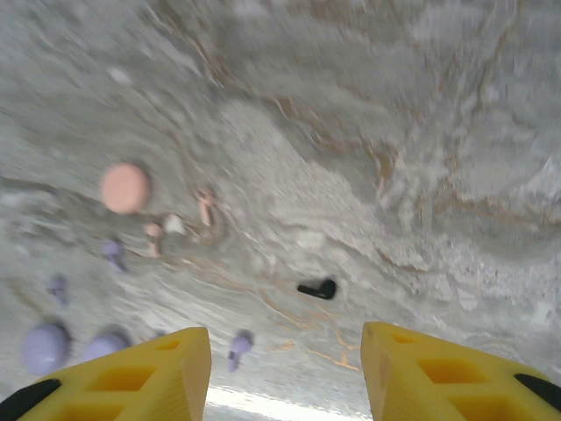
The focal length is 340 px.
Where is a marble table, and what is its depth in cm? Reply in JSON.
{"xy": [421, 132], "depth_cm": 26.9}
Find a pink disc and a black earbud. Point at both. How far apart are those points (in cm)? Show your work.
Pink disc: pixel (124, 186), depth ≈ 32.7 cm
Black earbud: pixel (318, 291), depth ≈ 27.4 cm
Offset across the image ≈ 20.1 cm
Depth offset = 32.7 - 27.4 = 5.3 cm
Total distance = √(offset across the image² + depth offset²) = √(20.1² + 5.3²) = 20.8 cm
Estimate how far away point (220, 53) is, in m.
0.332
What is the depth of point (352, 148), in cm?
28.4
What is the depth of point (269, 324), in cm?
29.0
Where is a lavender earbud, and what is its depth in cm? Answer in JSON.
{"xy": [238, 345], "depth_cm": 28.7}
